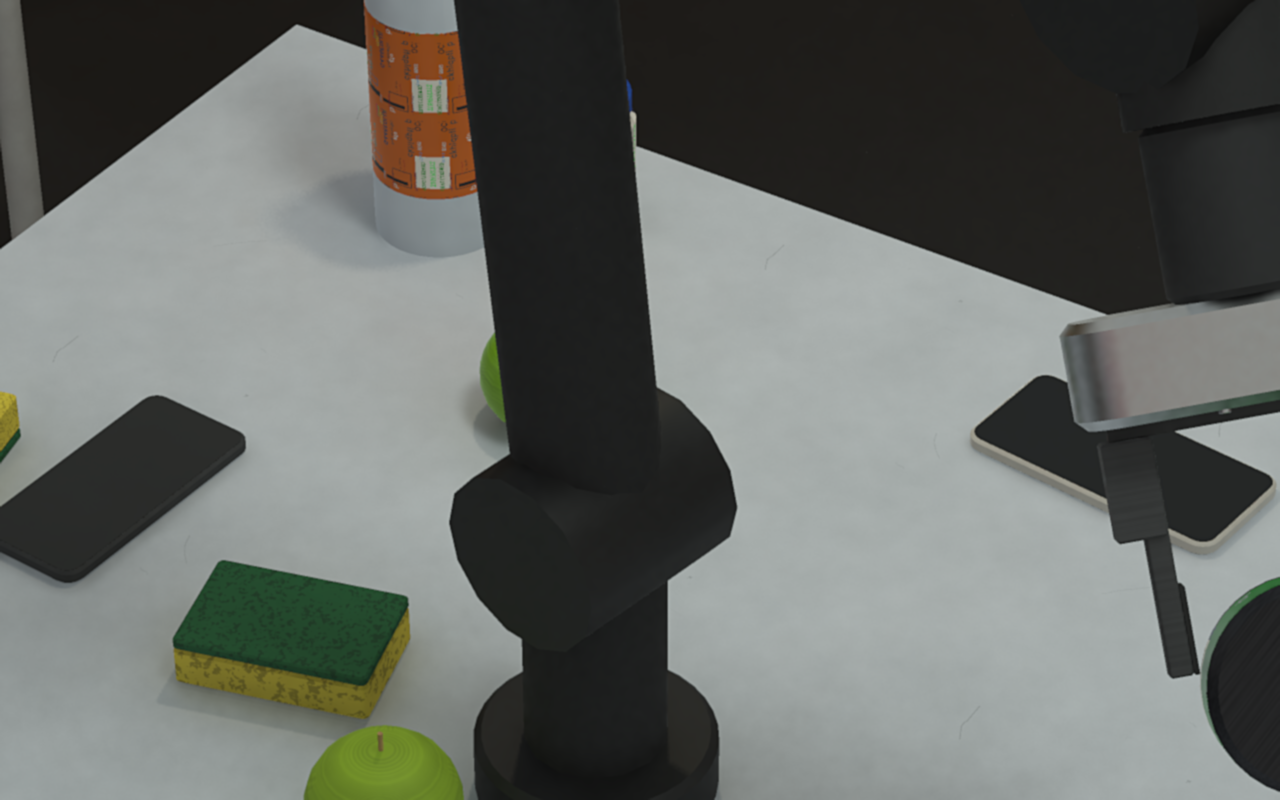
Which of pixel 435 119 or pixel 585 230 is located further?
pixel 435 119

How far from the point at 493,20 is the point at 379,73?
0.57 metres

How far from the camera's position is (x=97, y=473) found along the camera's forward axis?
2.15 m

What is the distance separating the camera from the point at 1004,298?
2281 millimetres

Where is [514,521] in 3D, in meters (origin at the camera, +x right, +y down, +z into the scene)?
(-0.056, 0.054, 1.824)

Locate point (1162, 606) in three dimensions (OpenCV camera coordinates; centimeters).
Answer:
(20.1, 7.9, 156.5)

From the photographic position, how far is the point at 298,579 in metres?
2.04

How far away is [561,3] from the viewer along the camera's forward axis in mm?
1686

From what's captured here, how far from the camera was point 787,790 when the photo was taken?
1963mm

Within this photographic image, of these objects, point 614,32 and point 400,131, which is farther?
point 400,131

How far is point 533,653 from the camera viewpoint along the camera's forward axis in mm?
1891

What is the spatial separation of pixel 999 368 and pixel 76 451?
19.79 inches

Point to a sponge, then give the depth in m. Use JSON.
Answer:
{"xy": [292, 639], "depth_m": 2.009}

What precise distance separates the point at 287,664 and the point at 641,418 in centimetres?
27.9

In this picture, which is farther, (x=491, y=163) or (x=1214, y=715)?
(x=491, y=163)

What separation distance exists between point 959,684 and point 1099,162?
1.52 metres

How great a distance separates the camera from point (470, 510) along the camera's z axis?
1845mm

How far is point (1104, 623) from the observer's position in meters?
2.06
